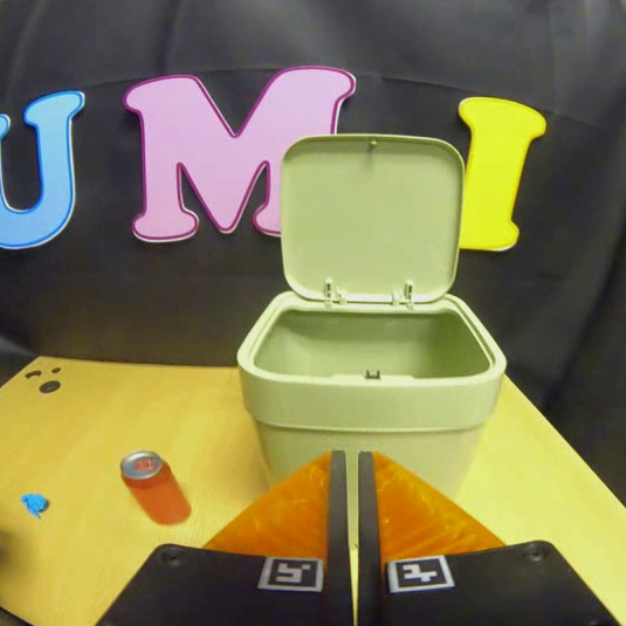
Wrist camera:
With scissors working up from the picture's bottom, which of the lid at 371,187 or the red pop can at 146,476 do they reach first?
Answer: The red pop can.
Does the lid at 371,187 sit sideways between the red pop can at 146,476 and the image's right edge?
Answer: Yes.
Which would be the incorrect pick if the instruction was 'take the one on the right in this view', the lid at 371,187 or the red pop can at 146,476?
Answer: The red pop can.
